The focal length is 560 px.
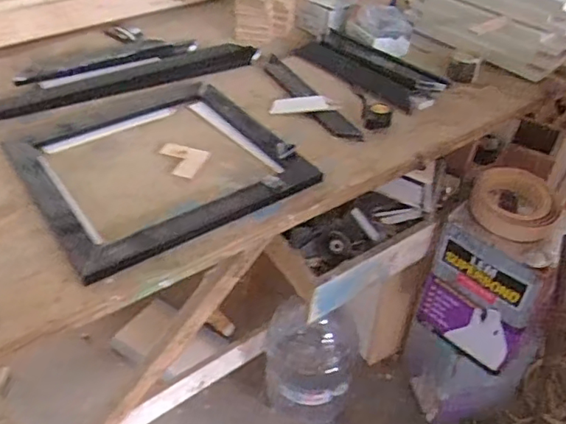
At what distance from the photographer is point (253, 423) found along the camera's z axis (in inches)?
58.87

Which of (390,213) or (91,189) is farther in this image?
(390,213)

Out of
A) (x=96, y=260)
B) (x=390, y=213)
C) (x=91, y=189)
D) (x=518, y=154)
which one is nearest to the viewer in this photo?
(x=96, y=260)

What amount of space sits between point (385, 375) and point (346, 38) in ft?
3.05

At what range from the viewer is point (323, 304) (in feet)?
3.58

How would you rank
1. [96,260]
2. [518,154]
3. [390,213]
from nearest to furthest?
[96,260]
[390,213]
[518,154]

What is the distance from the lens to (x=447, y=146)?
1.10 metres

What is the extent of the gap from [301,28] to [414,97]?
1.322ft

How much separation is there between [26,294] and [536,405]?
1307 mm

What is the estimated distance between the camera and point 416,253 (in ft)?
3.94

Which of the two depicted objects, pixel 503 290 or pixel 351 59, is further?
pixel 351 59

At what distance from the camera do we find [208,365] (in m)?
1.43

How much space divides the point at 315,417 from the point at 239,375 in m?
0.26

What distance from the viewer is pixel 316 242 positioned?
3.652 feet

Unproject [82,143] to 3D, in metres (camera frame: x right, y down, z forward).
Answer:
(-0.406, -0.138, 1.124)

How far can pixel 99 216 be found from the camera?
0.98m

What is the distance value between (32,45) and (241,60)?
0.53 m

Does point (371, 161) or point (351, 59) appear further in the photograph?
point (351, 59)

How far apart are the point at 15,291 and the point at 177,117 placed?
1.622 feet

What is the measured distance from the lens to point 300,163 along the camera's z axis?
3.327ft

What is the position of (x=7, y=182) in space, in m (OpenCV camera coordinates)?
(-0.479, -0.051, 0.972)

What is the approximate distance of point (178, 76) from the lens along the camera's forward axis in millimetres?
1267

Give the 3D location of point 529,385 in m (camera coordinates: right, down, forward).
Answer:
(0.663, 0.466, 1.511)
